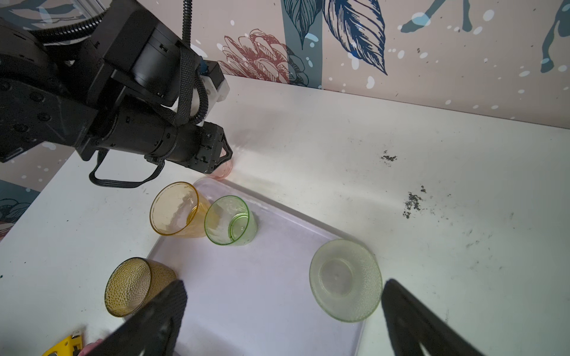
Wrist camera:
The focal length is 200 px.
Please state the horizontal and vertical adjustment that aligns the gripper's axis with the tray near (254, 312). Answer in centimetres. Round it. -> left: 5 cm / down: 24 cm
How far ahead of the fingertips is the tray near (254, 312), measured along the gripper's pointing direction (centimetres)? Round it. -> 13 cm
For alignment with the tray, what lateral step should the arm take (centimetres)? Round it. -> left: 5 cm
